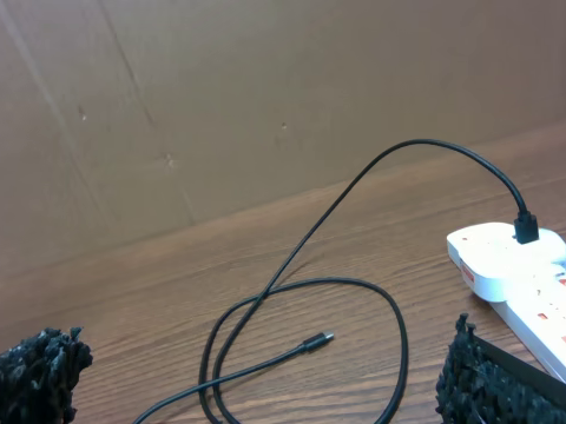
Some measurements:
The forward distance from the fingertips along the gripper's axis to the connector at x=525, y=223 is 17.7 cm.
Lining my fingers up with the connector at x=525, y=223 takes a sideways move of 18.9 cm right.
